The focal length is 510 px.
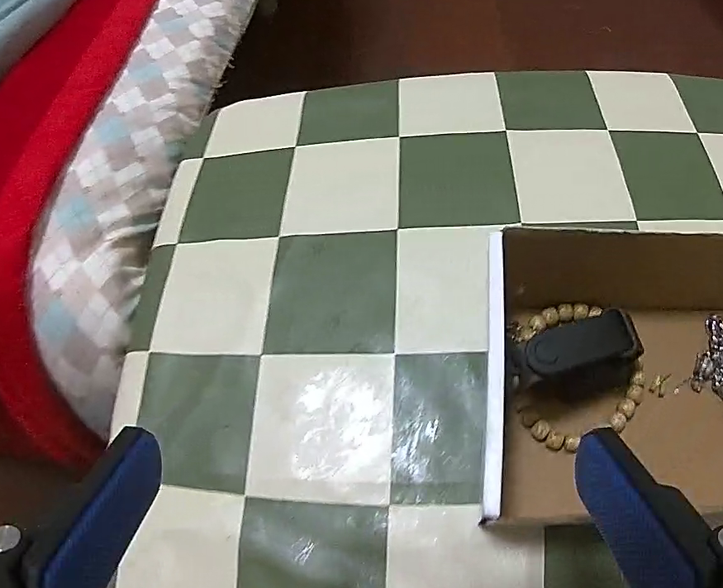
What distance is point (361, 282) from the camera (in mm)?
289

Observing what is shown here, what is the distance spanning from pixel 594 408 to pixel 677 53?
3.787ft

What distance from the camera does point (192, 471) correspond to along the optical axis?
0.826 ft

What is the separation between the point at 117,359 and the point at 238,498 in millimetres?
151

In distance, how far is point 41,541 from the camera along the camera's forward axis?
65 mm

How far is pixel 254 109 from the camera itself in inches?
15.02

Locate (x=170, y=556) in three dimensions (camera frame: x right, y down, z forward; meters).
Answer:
(-0.101, 0.140, 0.230)

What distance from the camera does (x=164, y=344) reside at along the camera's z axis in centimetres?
29.2

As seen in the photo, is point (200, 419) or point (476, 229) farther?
point (476, 229)

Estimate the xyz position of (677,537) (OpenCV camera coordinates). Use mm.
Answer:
(52, 41, 65)

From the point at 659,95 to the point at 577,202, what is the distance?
5.49 inches

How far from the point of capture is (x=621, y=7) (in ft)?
3.463

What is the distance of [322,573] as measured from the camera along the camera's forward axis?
0.217m

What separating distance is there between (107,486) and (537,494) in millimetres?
195

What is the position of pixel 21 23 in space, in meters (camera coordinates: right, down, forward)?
(-0.394, -0.309, 0.426)

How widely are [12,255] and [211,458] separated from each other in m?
0.210

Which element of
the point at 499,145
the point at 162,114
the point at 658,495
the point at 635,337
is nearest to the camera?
the point at 658,495

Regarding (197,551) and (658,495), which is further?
(197,551)

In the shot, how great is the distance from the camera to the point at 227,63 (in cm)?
51.5

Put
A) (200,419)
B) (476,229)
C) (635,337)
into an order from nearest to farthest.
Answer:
(635,337) → (200,419) → (476,229)

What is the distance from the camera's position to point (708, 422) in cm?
21.1

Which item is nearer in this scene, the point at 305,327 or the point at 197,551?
the point at 197,551

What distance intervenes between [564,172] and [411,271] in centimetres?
12.1
